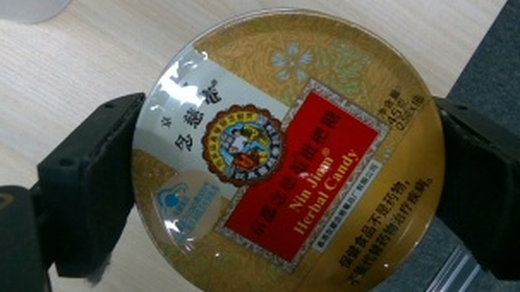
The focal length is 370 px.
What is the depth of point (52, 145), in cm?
20.4
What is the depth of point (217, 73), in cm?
6.8
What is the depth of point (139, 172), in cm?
7.1
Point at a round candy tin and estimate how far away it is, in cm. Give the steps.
Position in the image: (287, 145)
Endpoints: (134, 154), (443, 154)
Apparent size = 443 - 134 = 309 px
Physical size ≈ 5.9 cm
Depth = focal length * physical size / apparent size = 370 * 5.9 / 309 = 7.1 cm
